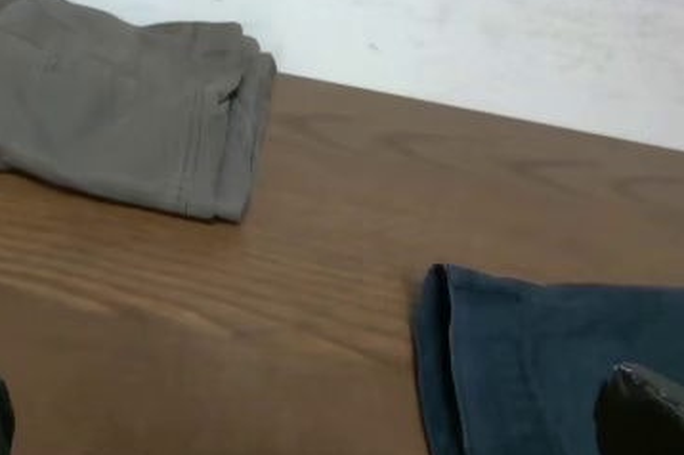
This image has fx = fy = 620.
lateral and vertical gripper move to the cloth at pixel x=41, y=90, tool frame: left by 18.3cm, down by 6.0cm
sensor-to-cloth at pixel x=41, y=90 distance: 42.6cm
